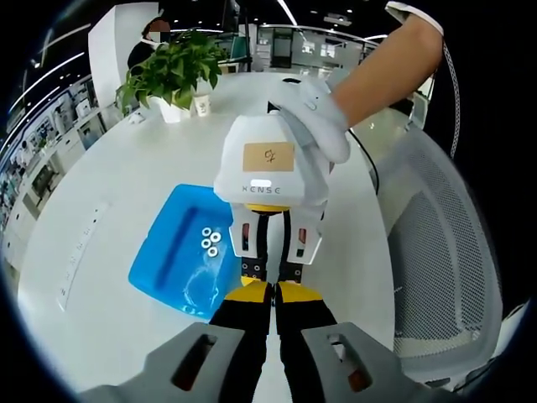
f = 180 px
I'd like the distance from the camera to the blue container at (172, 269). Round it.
Roughly 8 in.
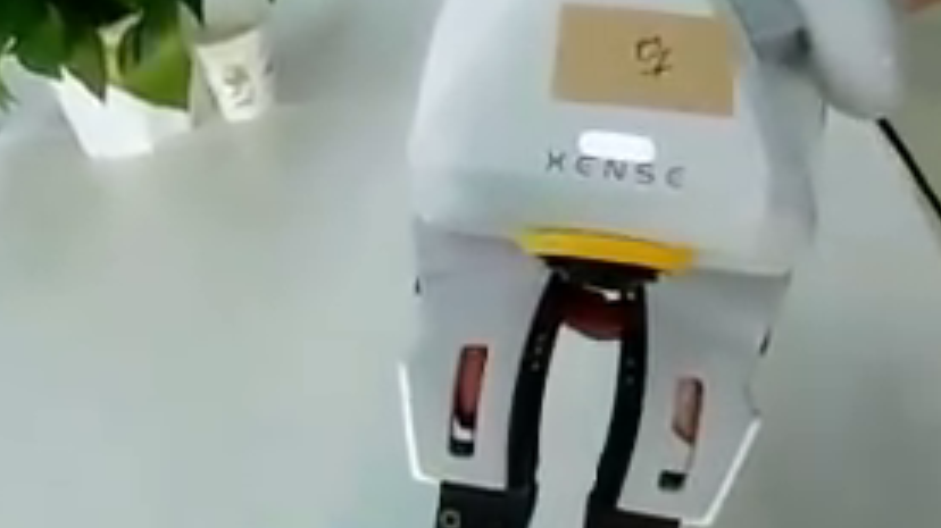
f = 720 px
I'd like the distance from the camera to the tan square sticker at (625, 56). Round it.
Roughly 4 in.
